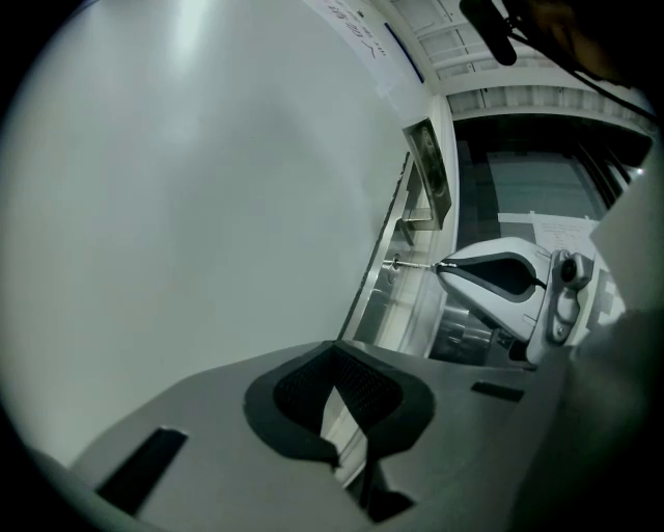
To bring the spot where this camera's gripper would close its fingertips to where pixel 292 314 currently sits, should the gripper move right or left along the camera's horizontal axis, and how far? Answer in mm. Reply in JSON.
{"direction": "left", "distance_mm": 38}

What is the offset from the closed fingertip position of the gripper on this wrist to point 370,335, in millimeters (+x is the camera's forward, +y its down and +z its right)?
(59, 28, 36)

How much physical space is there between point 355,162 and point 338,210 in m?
0.058

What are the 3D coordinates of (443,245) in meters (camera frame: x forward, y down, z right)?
(0.260, -0.036, 0.209)

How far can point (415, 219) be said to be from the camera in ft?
0.593

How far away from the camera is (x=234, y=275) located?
8.3cm

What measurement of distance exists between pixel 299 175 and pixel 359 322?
14.0 cm

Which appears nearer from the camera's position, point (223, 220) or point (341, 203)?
point (223, 220)

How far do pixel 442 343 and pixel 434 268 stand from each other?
15.19 inches

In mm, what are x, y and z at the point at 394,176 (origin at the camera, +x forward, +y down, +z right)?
(193, -124, 86)

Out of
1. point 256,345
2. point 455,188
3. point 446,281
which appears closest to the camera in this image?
point 256,345

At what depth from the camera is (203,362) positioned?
69 millimetres

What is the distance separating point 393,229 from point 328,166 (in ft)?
0.341

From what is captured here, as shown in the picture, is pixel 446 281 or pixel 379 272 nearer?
pixel 446 281

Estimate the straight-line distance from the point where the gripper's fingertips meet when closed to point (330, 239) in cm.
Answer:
7.7

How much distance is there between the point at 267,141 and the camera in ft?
0.272

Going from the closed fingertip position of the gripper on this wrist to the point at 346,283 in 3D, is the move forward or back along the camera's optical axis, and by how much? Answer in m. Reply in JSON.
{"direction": "forward", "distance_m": 0.037}

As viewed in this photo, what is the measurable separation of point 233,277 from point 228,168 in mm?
63

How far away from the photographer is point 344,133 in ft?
0.411

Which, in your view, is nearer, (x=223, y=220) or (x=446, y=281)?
(x=223, y=220)

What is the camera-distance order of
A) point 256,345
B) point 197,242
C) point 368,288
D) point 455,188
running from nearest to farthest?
point 197,242 < point 256,345 < point 368,288 < point 455,188

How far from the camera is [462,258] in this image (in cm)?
12.3

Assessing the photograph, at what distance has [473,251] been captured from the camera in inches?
4.72

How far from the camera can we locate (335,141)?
120 millimetres

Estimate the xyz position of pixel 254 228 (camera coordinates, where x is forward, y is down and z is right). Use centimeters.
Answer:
(8.8, -2.2, -4.7)

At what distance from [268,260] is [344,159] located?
114 mm

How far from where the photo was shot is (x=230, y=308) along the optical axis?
0.082m
